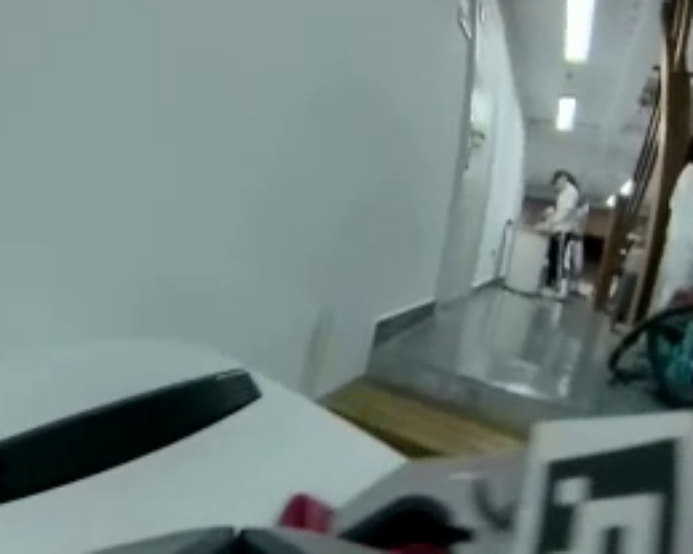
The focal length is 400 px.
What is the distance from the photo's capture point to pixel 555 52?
3805 mm

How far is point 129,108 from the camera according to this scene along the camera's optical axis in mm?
447

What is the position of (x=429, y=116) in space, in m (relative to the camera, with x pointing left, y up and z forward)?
(-0.336, 0.621, 1.588)

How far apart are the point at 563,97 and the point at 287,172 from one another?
5035mm

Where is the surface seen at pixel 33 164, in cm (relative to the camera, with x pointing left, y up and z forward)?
(32.5, 13.4, 34.4)

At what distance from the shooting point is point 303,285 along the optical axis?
929 millimetres

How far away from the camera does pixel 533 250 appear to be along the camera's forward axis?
4.477m

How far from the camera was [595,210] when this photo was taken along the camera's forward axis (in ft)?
16.361

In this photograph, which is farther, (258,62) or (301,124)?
(301,124)

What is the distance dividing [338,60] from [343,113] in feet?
0.408

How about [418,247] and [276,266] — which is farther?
[418,247]

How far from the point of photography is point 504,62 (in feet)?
10.344

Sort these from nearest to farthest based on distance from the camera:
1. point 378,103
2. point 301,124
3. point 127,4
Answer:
1. point 127,4
2. point 301,124
3. point 378,103

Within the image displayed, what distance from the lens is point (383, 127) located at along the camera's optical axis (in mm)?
1198

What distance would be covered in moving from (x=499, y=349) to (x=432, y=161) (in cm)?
83.9

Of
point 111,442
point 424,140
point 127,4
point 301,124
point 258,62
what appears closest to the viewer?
point 111,442

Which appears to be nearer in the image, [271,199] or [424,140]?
[271,199]

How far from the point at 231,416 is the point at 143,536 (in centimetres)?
16.9

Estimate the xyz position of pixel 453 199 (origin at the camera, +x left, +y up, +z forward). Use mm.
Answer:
(-552, 397, 2133)

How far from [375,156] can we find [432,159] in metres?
0.596

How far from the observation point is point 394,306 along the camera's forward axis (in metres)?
1.598

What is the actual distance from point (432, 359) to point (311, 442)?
112.2cm

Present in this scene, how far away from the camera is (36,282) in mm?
364
